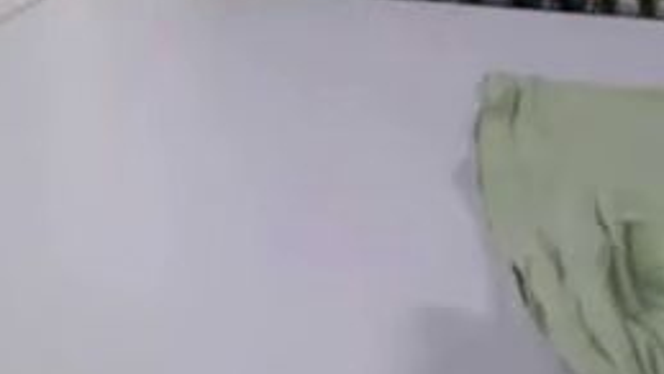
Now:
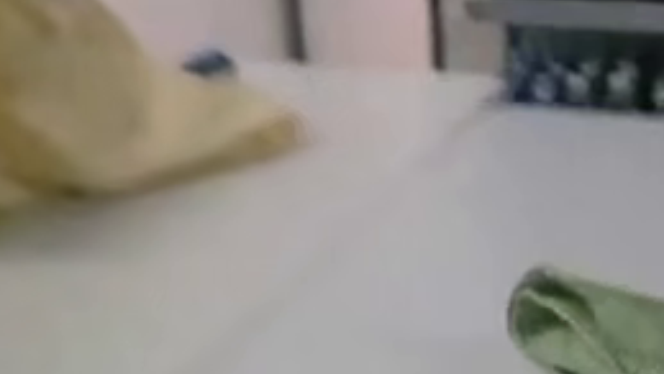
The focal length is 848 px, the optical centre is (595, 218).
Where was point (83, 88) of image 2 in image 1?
out of view
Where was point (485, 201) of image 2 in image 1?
[51, 68]
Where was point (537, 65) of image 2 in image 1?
out of view
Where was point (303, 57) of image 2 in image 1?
out of view
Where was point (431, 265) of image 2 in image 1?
out of view
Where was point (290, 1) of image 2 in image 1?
out of view
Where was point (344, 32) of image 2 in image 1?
out of view
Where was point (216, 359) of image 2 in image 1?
out of view
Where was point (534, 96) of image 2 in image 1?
out of view
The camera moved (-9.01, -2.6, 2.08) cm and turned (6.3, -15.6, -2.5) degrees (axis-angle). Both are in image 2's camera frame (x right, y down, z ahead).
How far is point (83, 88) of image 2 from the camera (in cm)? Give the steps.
Same point in image 1: out of view, so can't triangulate
Depth by eye ≈ 48.2 cm
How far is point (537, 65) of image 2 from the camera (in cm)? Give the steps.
Same point in image 1: out of view, so can't triangulate
Depth by eye ≈ 165.2 cm
